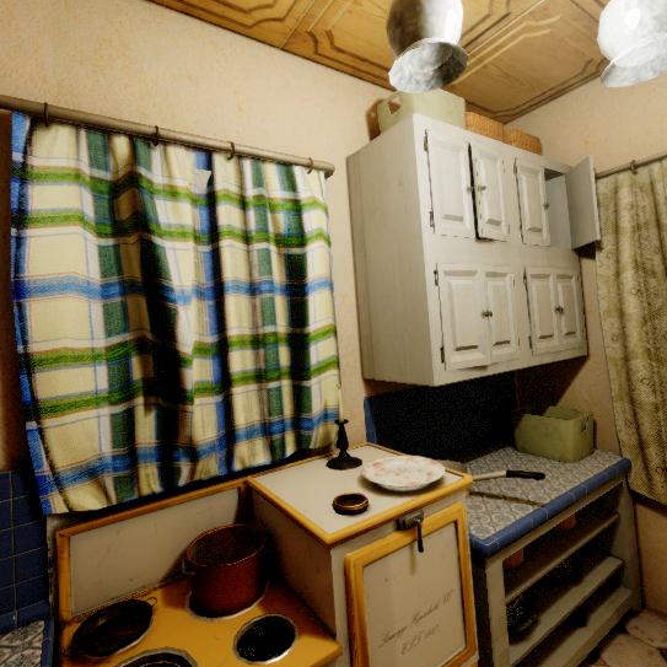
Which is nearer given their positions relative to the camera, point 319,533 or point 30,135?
point 319,533

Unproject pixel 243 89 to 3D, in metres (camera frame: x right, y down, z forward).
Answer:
(-0.39, -1.07, 1.66)

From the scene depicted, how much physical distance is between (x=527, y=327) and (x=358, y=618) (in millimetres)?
1470

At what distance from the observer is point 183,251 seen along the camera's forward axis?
1.40m

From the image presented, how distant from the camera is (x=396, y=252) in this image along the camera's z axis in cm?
171

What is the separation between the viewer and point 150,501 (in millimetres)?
1475

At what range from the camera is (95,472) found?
1.30 m

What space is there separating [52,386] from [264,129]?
1.30 meters

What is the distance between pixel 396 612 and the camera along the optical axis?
3.99ft

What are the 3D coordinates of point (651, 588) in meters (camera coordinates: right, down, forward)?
(1.70, 1.36, 2.19)

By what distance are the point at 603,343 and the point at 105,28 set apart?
110 inches

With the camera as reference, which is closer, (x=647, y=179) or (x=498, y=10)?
(x=498, y=10)

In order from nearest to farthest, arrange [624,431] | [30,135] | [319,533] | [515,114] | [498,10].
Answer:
[319,533]
[30,135]
[498,10]
[624,431]
[515,114]

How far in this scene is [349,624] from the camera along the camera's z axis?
1129mm

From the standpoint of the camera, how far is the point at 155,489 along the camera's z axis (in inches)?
54.5

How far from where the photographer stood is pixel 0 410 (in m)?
1.21

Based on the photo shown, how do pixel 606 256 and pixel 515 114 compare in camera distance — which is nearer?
pixel 606 256

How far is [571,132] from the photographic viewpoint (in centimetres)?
228

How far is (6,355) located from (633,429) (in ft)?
9.01

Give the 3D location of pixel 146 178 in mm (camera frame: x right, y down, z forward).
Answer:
(-659, -549, 1357)

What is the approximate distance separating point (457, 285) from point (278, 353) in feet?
2.63

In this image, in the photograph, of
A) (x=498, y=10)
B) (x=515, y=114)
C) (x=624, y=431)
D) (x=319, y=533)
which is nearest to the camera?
(x=319, y=533)

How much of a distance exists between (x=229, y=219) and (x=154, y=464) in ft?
3.08
